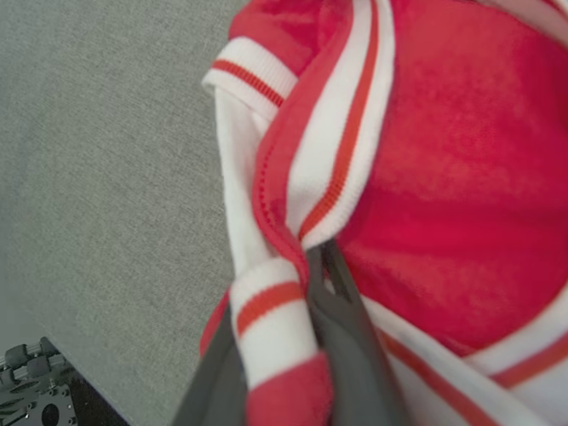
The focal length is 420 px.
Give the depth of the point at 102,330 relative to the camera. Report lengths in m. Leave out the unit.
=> 0.202
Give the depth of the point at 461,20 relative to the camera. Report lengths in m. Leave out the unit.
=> 0.121
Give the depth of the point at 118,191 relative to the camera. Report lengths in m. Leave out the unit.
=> 0.206
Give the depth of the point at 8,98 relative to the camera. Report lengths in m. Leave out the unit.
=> 0.255
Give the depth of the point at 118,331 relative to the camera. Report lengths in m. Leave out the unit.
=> 0.196
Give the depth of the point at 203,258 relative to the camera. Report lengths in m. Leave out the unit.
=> 0.177
